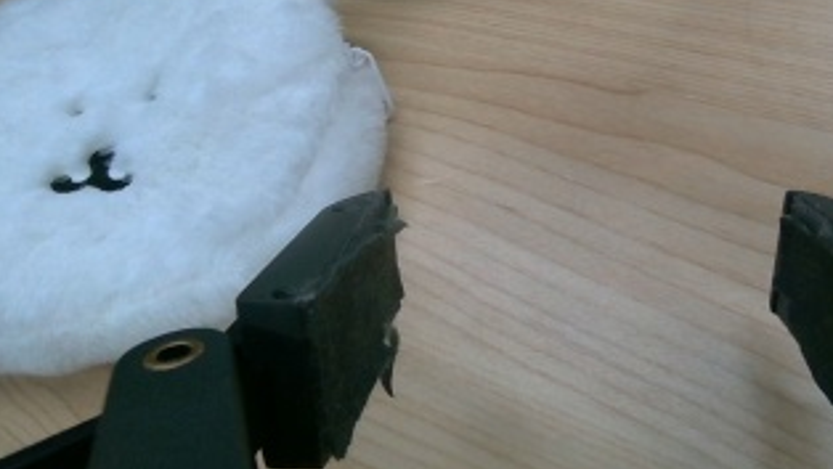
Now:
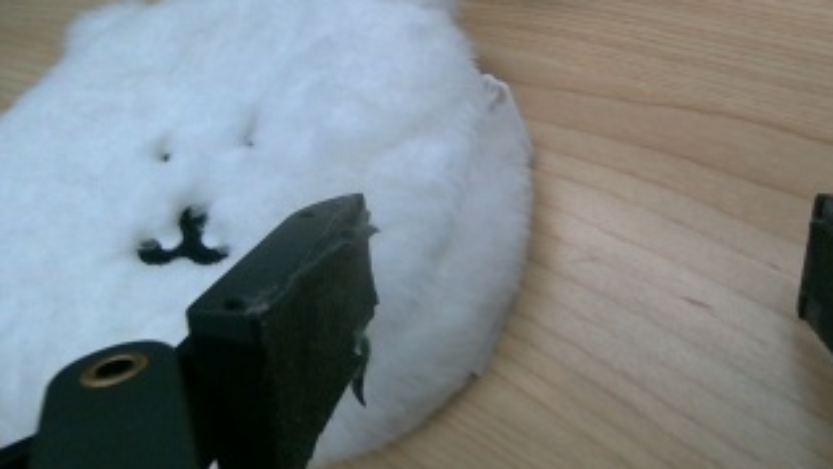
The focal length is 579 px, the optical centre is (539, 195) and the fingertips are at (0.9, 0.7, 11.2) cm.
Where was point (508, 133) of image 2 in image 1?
[366, 86]
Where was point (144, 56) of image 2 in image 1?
[61, 33]
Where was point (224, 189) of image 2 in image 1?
[129, 132]
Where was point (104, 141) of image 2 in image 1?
[23, 100]
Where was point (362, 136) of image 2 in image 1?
[244, 84]
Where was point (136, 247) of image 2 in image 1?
[49, 180]
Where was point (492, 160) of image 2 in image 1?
[351, 104]
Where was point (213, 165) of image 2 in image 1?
[120, 114]
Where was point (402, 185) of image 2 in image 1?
[274, 119]
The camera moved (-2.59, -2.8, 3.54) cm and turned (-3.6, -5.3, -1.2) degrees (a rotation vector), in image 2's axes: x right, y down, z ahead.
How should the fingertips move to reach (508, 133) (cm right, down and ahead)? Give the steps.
Same point in image 1: (366, 86)
Lens distortion: small
Without the rotation = (366, 86) rotated by (3.6, 5.3, 1.2) degrees = (424, 48)
Disparity in y = 48 - 133 = -85 px
Pixels from centre = 48 - 195 = -147 px
Depth = (focal length * move down - pixels from centre * move ahead) / disparity = (579 * (-2.8) - (-147) * 3.54) / (-85) = (-1621.2 - (-520.38)) / (-85) = -1100.82 / (-85) = 13.0 cm
Right of the camera = (x - centre x) * depth / focal length = (508 - 539) * 13.0 / 579 = -0.7 cm
Down from the camera = (y - centre y) * depth / focal length = (133 - 195) * 13.0 / 579 = -1.4 cm
From the fingertips = (right, down, depth) - fingertips = (-0.7, -1.4, 13.0) - (0.9, 0.7, 11.2) = (-1.6, -2.1, 1.8) cm
Between the fingers? no
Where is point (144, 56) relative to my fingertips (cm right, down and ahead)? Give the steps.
Same point in image 1: (61, 33)
Lens distortion: small
Without the rotation = (61, 33) rotated by (3.6, 5.3, 1.2) degrees = (140, -4)
Disparity in y = -4 - 56 = -60 px
Pixels from centre = -4 - 195 = -199 px
Depth = (focal length * move down - pixels from centre * move ahead) / disparity = (579 * (-2.8) - (-199) * 3.54) / (-60) = (-1621.2 - (-704.46)) / (-60) = -916.74 / (-60) = 15.3 cm
Right of the camera ≈ -10.6 cm
Down from the camera ≈ -3.7 cm
From the fingertips = (right, down, depth) - fingertips = (-10.6, -3.7, 15.3) - (0.9, 0.7, 11.2) = (-11.5, -4.4, 4.1) cm
Between the fingers? no
